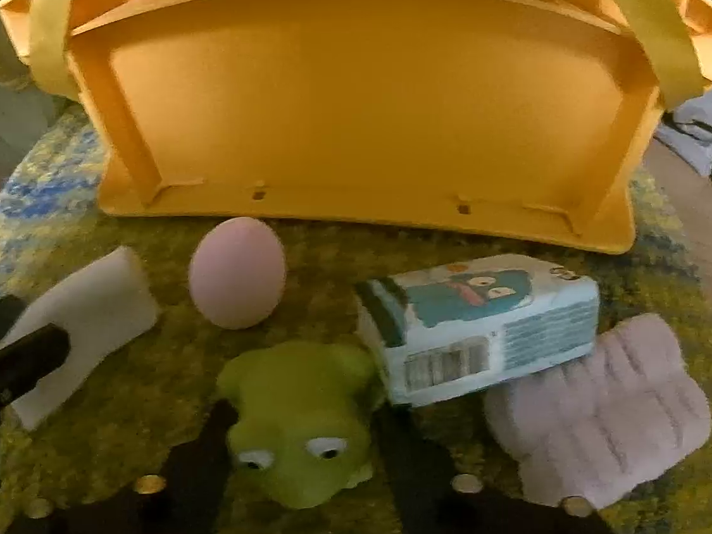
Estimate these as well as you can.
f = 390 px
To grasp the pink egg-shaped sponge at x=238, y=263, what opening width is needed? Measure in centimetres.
About 3.6 centimetres, judging by the image.

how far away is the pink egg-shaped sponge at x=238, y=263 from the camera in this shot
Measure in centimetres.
It's 12.8 centimetres away.

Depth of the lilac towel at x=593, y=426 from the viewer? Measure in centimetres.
It's about 8.3 centimetres away.

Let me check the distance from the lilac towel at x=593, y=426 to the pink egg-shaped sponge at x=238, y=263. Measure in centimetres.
Straight line: 12.2 centimetres.

